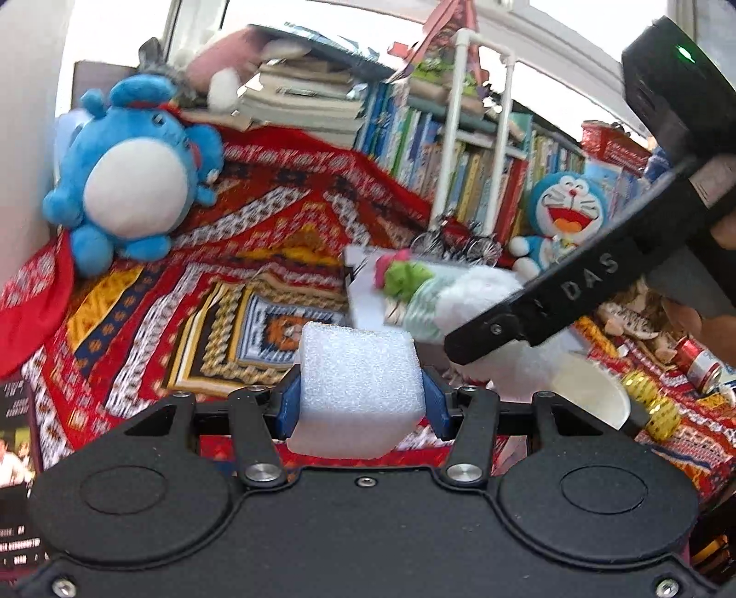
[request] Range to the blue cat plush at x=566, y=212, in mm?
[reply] 562 mm
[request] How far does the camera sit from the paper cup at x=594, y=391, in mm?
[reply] 211 mm
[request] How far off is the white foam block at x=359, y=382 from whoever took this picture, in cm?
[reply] 13.2 cm
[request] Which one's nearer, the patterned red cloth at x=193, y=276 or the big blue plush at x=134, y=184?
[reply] the big blue plush
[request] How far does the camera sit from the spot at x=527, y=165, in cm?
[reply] 60.6 cm
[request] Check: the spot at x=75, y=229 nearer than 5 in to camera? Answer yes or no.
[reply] no
